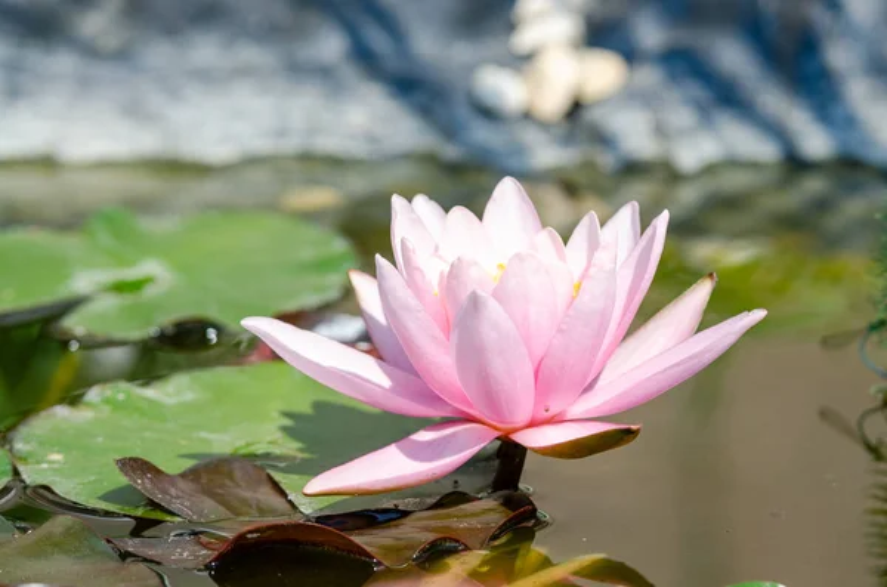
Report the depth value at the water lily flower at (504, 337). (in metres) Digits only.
0.337

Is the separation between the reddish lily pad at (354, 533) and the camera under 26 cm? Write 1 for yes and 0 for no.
0

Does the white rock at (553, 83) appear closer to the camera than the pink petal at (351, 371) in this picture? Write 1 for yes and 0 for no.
0

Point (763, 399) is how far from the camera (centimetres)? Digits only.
43.7

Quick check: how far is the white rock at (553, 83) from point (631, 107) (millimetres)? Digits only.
66

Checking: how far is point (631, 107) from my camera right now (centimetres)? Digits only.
77.9

